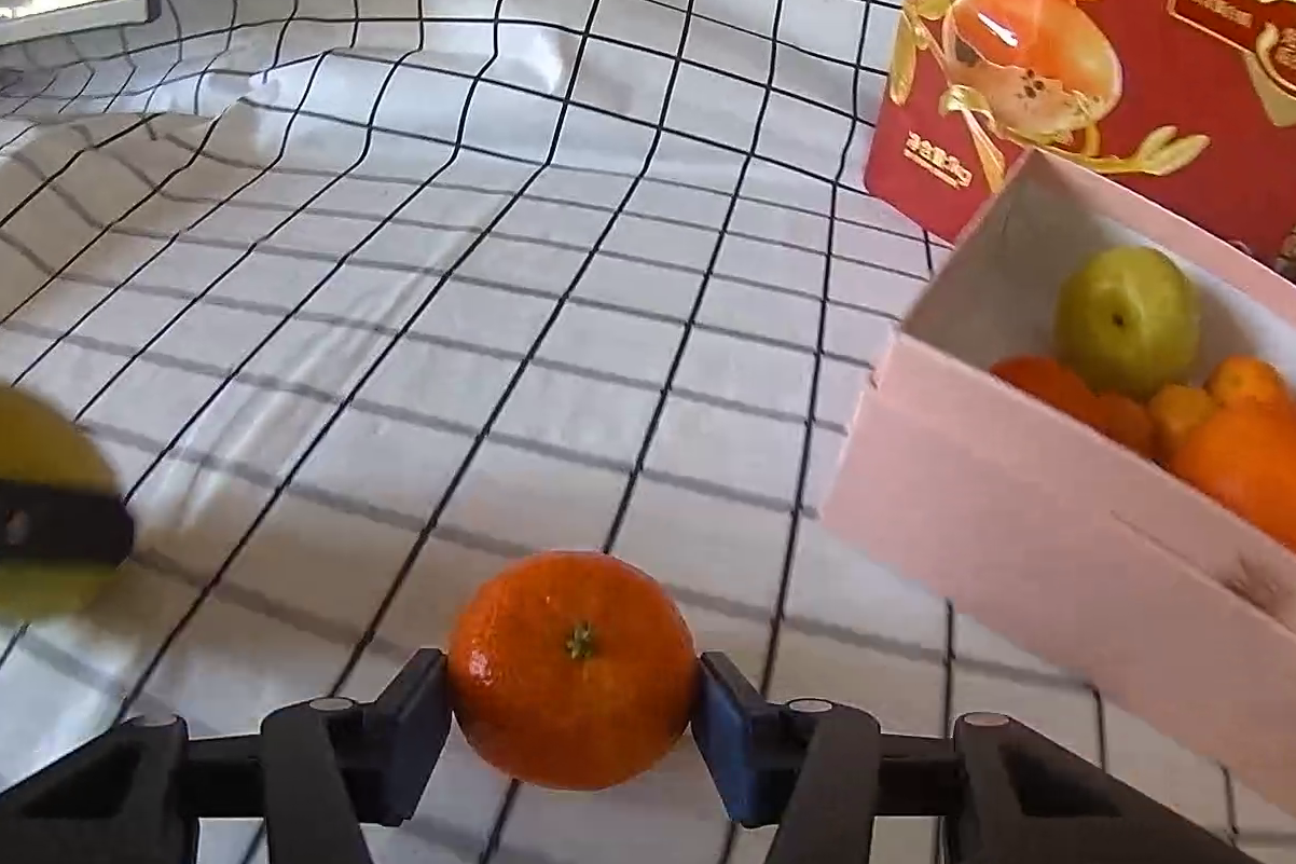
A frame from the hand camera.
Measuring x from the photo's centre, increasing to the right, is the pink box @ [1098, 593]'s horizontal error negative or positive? positive
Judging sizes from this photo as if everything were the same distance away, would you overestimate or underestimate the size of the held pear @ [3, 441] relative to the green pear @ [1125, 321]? overestimate
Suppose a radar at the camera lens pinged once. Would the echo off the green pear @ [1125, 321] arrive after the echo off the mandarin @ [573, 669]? yes
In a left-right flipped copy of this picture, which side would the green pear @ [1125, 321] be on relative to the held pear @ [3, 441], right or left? left
